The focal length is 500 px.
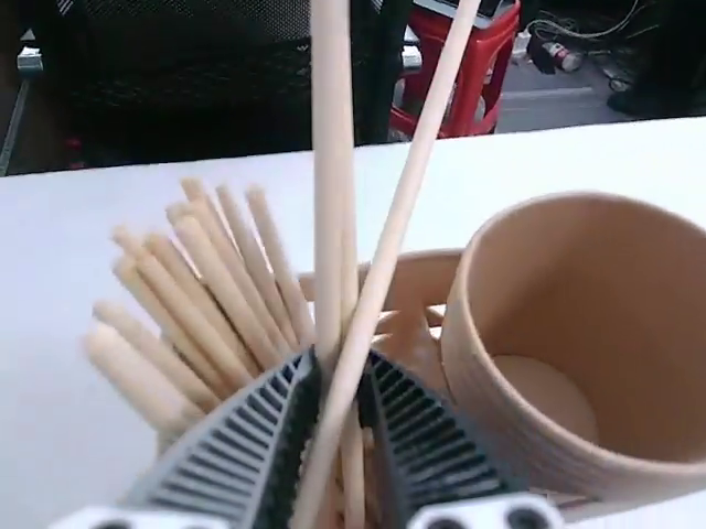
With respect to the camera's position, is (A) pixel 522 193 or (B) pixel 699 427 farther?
(A) pixel 522 193

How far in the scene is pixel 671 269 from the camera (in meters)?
0.138

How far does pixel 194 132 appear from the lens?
69.3cm

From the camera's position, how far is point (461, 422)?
94mm

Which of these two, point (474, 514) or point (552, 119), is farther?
point (552, 119)

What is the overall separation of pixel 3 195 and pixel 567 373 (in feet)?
1.206

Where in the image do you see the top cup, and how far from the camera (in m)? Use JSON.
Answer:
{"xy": [585, 320], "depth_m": 0.165}

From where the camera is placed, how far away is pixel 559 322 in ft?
0.561

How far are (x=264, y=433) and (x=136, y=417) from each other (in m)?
0.198

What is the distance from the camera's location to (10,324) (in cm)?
28.7

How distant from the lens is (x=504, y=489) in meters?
0.080

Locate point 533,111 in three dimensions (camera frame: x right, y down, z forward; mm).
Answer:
(669, -573, 1851)

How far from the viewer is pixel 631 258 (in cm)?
14.4

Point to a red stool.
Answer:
(463, 66)

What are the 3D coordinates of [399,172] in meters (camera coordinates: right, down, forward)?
(0.037, -0.074, 0.393)

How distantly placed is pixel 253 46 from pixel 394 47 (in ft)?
0.627

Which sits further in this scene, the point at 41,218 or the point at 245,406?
the point at 41,218

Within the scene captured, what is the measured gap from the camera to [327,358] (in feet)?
0.405

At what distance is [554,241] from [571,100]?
6.659 ft
